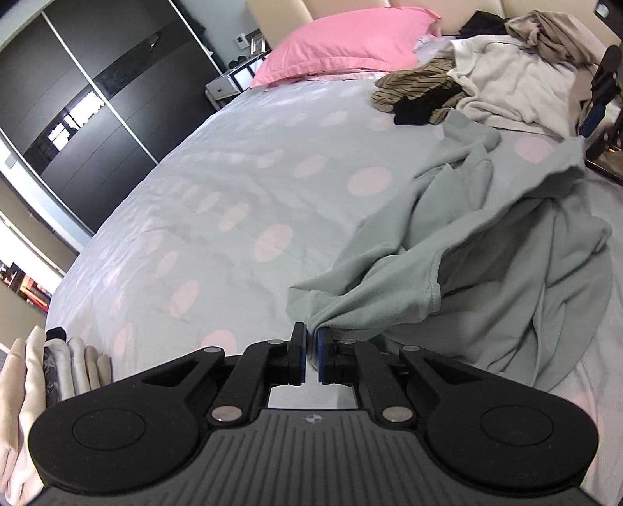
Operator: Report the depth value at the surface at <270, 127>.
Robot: Approximately 77.5 cm.
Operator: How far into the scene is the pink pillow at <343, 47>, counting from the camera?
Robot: Approximately 76.8 cm.
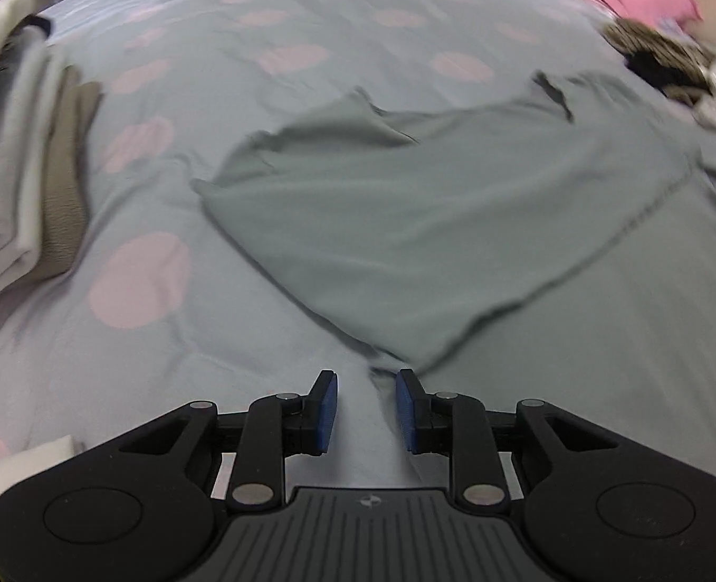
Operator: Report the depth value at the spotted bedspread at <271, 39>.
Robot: Approximately 37.8 cm.
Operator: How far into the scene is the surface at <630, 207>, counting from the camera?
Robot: Approximately 25.0 cm.
